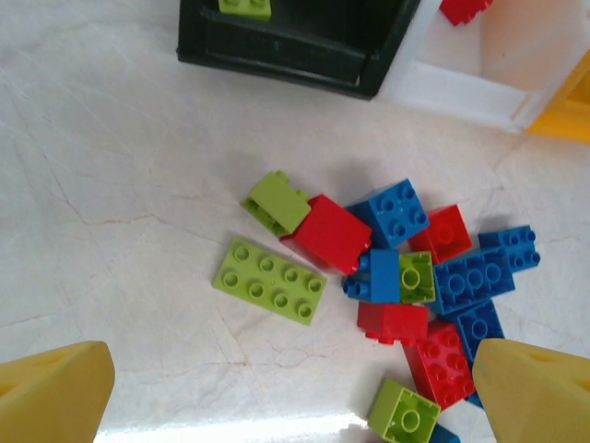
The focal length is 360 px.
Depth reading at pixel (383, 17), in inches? The camera is 8 inches from pixel (383, 17).
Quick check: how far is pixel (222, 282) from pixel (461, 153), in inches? Looks like 8 inches.
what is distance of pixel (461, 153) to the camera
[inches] Roughly 11 inches from the viewpoint.
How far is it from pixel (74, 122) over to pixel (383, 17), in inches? Roughly 7 inches in a straight line.
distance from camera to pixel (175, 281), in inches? Looks like 8 inches.
